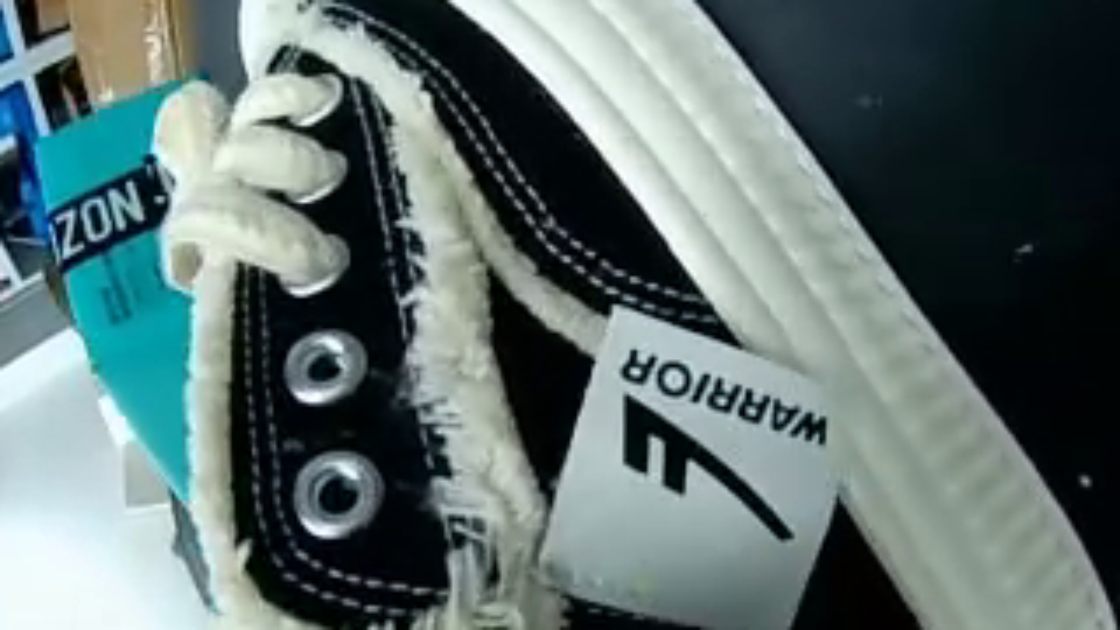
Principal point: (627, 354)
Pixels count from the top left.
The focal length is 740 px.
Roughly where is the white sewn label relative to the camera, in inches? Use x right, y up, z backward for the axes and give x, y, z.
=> (0.2, -0.4, -3.6)
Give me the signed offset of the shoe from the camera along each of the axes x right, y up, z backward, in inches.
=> (-0.9, 1.3, -4.1)
